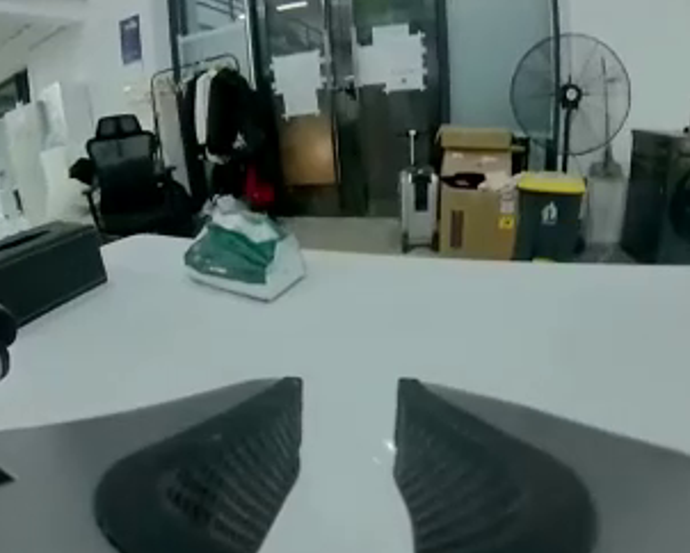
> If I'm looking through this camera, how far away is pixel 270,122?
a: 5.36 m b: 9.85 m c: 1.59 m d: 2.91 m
d
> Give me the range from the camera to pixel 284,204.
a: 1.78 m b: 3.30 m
b
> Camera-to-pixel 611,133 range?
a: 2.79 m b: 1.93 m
b
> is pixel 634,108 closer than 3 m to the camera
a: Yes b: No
a
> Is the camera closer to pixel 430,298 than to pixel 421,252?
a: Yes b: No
a
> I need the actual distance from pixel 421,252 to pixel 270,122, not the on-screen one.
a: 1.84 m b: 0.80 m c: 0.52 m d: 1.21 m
a
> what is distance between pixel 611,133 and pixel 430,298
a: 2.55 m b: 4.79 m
a
